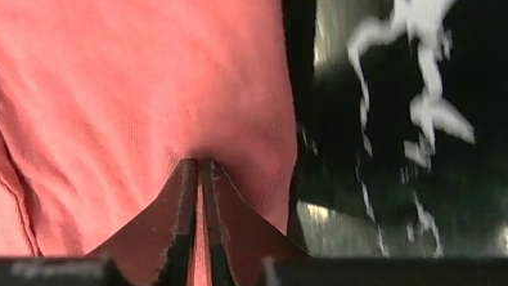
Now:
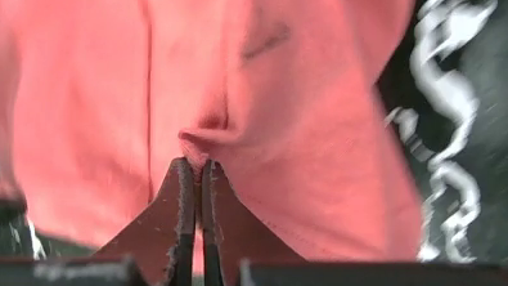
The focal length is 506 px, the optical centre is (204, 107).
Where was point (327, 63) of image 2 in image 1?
out of view
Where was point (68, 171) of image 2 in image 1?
out of view
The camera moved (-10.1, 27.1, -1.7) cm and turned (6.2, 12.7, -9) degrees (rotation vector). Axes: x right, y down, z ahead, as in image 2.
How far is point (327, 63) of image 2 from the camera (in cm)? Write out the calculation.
Match in image 1: out of view, so can't triangulate
Estimated depth ≈ 20.3 cm
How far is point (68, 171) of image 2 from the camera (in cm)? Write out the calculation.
Match in image 1: out of view, so can't triangulate
Estimated depth ≈ 26.3 cm
